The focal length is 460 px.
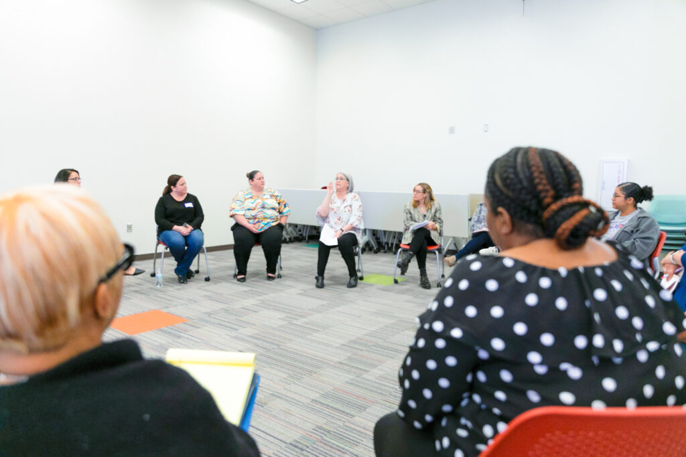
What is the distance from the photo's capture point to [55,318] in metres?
0.57

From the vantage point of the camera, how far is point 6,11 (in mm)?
4445

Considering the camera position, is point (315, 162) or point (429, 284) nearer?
point (429, 284)

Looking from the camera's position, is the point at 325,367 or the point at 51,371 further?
the point at 325,367

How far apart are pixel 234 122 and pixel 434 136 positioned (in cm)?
298

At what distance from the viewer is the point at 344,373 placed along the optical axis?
2510 millimetres

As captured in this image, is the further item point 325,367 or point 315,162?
point 315,162

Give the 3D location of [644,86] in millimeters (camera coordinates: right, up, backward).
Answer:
(3484, 1643, -5293)

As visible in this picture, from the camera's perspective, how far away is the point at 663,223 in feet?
16.8

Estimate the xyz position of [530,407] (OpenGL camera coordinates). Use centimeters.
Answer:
(33, -31, -80)

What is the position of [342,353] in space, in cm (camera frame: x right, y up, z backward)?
(0, -76, -279)

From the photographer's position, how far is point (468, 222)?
574 cm

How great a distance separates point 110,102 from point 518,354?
18.7 feet

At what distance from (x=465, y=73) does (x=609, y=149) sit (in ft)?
7.16

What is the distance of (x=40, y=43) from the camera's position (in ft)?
15.4

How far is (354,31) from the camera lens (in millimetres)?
7578

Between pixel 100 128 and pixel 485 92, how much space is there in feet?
16.2

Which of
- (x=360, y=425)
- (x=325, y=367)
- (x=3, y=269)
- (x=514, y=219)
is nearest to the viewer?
(x=3, y=269)

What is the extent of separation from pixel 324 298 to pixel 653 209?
3.96 meters

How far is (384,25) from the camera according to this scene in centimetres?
723

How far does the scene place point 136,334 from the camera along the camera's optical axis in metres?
3.06

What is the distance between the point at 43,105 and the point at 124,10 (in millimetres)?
1505

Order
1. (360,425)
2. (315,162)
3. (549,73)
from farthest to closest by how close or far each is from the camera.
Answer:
1. (315,162)
2. (549,73)
3. (360,425)
